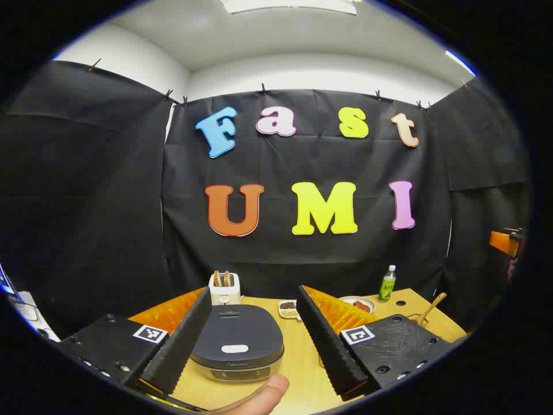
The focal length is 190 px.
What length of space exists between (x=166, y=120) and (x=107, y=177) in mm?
598

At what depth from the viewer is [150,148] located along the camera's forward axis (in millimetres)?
816

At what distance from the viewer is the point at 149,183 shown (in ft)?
2.675

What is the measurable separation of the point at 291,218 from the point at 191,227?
1.719 feet

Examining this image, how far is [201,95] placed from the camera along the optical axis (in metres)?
1.026

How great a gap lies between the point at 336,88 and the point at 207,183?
110.9 cm

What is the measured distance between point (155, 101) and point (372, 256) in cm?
163.5

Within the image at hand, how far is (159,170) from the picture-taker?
34.66 inches

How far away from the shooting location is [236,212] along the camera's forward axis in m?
0.914

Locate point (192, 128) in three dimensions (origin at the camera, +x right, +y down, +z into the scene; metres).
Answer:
(-0.523, -0.578, 0.979)

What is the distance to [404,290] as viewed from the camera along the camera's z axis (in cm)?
70.9

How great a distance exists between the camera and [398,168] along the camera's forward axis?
841mm

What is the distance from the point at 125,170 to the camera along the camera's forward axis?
2.211 ft

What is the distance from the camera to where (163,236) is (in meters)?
0.874

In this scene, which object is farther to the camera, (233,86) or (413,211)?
(233,86)

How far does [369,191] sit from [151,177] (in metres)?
1.174

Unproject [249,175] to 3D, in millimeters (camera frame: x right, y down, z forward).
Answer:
(-141, -190, 937)

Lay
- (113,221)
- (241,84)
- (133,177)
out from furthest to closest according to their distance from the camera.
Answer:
(241,84) > (133,177) > (113,221)

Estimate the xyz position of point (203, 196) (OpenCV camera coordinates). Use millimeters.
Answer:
(-390, -65, 921)

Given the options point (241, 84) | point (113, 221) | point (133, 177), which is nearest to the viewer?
point (113, 221)

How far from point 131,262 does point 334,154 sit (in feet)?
4.053

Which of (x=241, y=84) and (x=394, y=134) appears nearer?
(x=394, y=134)

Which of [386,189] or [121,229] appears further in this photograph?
[386,189]
